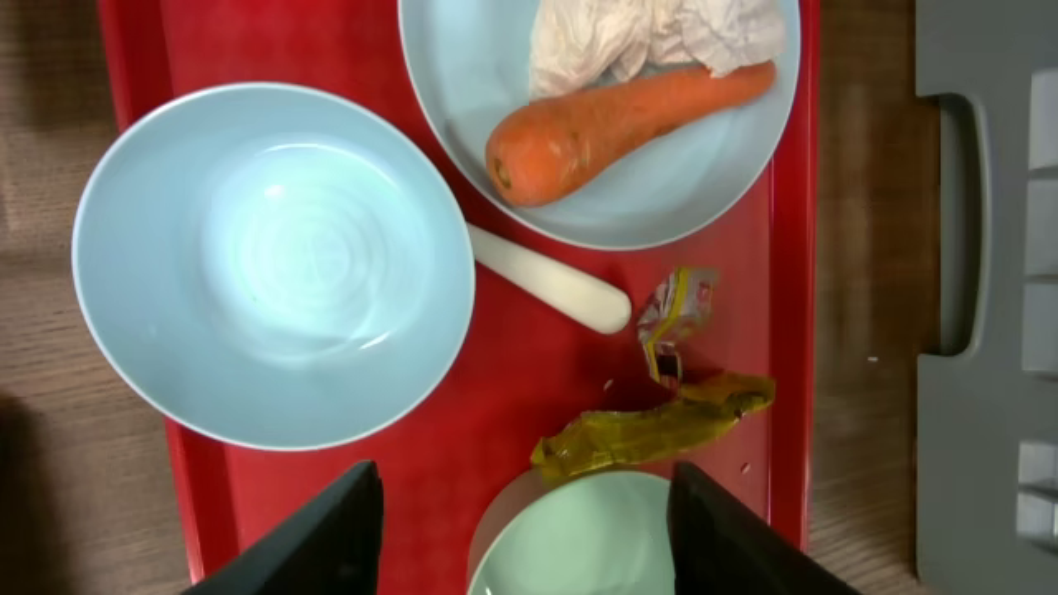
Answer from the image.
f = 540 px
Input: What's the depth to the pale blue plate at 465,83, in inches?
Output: 8.9 inches.
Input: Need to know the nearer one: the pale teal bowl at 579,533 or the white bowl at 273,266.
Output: The white bowl.
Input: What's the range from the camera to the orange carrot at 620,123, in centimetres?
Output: 21.5 centimetres.
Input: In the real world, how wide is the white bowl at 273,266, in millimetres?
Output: 118 millimetres.
